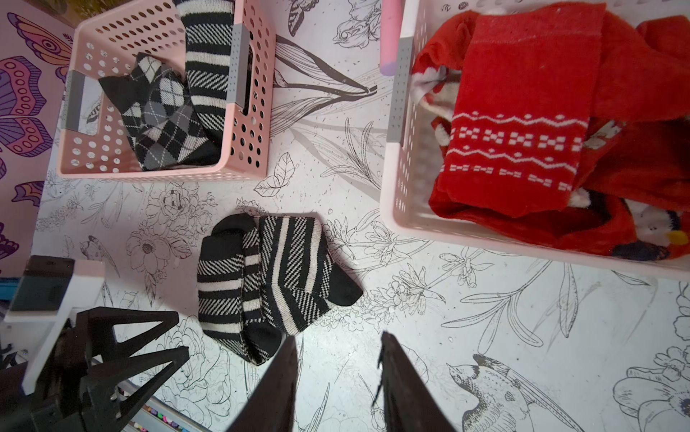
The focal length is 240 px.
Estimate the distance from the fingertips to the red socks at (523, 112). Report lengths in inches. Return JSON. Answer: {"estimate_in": 7.2}
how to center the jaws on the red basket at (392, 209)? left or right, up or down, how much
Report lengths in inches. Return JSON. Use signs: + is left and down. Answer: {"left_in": -1.5, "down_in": -0.3}
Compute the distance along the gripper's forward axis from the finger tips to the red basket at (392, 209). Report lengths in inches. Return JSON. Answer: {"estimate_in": 4.0}
